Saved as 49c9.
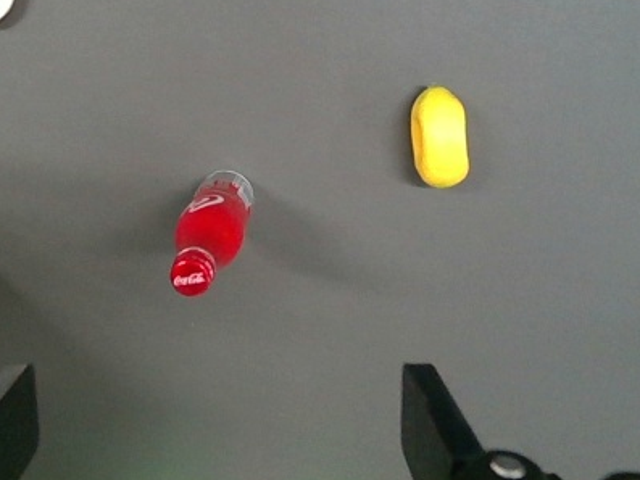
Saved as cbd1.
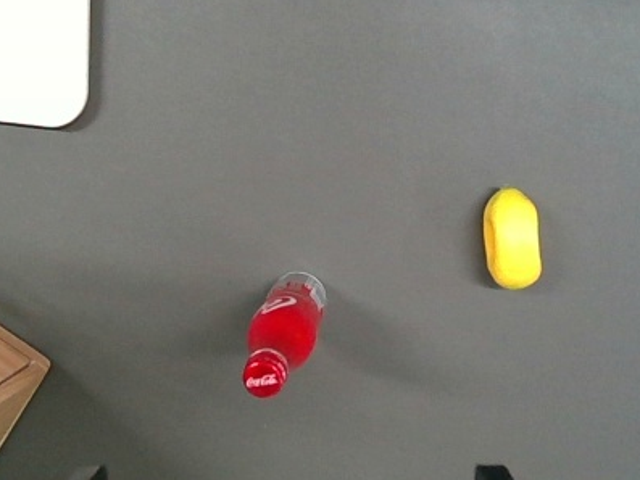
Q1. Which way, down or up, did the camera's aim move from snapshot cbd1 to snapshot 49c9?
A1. down

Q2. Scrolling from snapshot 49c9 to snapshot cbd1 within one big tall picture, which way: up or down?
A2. up

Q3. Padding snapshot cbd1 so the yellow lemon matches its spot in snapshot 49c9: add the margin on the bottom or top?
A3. bottom

